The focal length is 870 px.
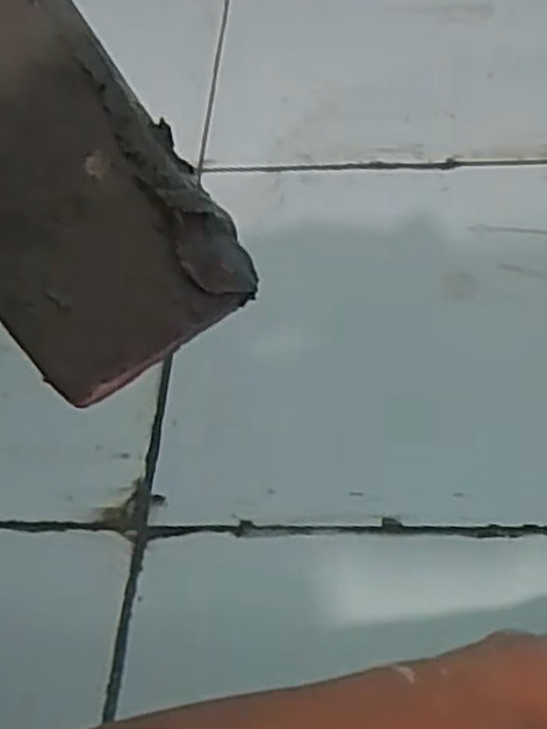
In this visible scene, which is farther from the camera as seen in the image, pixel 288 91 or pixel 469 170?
pixel 288 91

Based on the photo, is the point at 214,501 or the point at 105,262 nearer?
the point at 105,262

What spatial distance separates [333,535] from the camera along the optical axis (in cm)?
62.2

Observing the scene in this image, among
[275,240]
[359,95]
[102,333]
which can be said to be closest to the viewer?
[102,333]

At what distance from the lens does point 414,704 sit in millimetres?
402

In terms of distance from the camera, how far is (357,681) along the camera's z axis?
41.5 centimetres

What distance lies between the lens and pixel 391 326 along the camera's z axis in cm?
70.7

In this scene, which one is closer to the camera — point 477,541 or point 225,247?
point 225,247

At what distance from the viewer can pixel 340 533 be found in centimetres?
62.3

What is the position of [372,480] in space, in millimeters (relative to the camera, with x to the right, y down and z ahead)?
(74, 86, 641)

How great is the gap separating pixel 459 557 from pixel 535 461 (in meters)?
0.094

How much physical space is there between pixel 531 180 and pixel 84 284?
61.4 cm

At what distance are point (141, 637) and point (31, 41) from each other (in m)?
0.436

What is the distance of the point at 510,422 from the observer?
2.120 ft

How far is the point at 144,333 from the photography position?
0.249 metres

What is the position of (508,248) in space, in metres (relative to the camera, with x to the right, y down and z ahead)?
(0.203, -0.100, 0.730)

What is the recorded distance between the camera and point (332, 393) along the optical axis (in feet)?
2.257

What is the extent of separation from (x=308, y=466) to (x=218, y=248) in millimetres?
422

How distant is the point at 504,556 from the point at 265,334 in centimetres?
26.0

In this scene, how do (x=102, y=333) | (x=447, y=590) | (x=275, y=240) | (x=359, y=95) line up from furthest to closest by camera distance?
1. (x=359, y=95)
2. (x=275, y=240)
3. (x=447, y=590)
4. (x=102, y=333)

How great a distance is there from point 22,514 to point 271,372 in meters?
0.212

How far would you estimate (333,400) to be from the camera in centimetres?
68.5

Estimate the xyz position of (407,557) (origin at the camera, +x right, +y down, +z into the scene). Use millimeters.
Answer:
(95, 136, 608)
